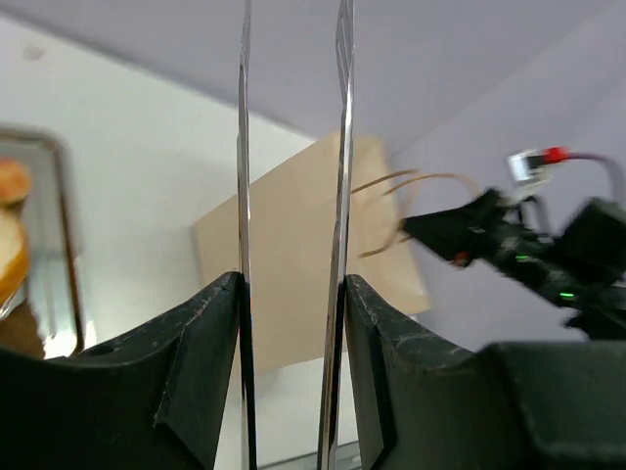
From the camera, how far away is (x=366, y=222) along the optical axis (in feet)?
1.813

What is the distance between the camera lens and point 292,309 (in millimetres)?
469

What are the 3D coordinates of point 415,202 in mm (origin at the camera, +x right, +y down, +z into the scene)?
(300, -100, 1050)

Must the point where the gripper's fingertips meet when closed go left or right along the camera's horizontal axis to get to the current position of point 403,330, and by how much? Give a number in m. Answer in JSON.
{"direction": "right", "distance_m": 0.028}

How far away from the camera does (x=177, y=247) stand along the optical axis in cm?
64.4

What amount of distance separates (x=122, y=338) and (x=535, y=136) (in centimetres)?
96.1

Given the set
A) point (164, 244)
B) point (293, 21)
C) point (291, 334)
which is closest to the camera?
point (291, 334)

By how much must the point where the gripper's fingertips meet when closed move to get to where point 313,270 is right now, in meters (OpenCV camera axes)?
(0.014, 0.021, 0.300)

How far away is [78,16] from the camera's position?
2.008 ft

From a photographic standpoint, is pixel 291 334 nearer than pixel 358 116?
Yes

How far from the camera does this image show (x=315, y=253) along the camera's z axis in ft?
1.470

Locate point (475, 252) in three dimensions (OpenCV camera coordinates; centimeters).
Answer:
(19.3, 1.5, 43.4)

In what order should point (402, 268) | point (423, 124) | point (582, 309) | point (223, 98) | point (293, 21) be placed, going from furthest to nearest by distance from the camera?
1. point (423, 124)
2. point (223, 98)
3. point (293, 21)
4. point (402, 268)
5. point (582, 309)

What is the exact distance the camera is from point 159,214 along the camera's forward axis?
0.648 meters

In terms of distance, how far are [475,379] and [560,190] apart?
0.910 metres

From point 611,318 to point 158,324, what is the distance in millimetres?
434

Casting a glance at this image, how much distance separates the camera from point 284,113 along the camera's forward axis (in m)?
0.903

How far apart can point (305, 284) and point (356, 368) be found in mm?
343

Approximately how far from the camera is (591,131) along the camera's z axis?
0.756 metres

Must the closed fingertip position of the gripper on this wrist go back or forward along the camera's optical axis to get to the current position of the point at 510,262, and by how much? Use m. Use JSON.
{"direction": "forward", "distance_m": 0.271}

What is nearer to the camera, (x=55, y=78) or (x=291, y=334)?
(x=291, y=334)

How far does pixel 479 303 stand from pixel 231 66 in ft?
2.469

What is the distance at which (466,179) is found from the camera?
0.946 metres

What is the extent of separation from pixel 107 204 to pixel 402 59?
25.77 inches

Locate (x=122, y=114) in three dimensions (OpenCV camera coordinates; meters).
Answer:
(-0.329, -0.224, 0.686)

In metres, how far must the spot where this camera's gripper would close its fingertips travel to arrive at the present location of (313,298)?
0.305

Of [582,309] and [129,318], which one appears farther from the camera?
[129,318]
